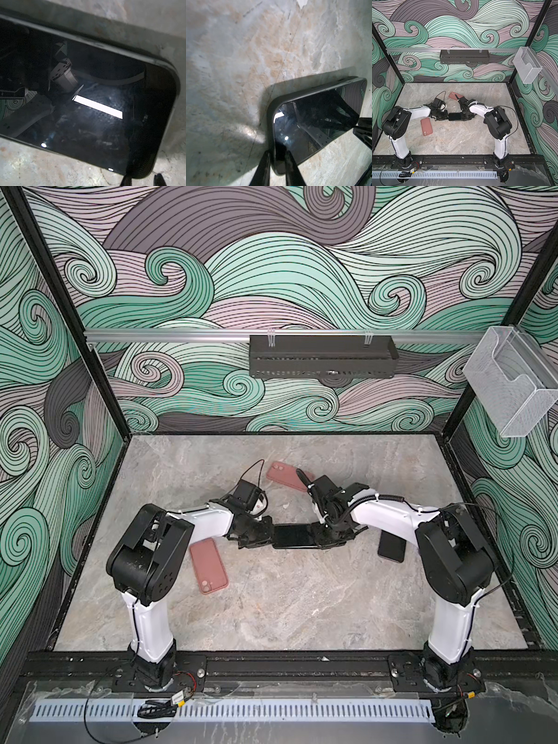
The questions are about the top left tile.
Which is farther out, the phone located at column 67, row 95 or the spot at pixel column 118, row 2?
The phone located at column 67, row 95
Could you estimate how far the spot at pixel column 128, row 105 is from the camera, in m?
0.087 m
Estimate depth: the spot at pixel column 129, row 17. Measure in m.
0.078 m
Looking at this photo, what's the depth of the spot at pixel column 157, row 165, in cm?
9.9 cm
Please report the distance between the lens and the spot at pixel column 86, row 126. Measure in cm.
10.1 cm
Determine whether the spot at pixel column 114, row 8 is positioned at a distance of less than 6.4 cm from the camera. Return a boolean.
False
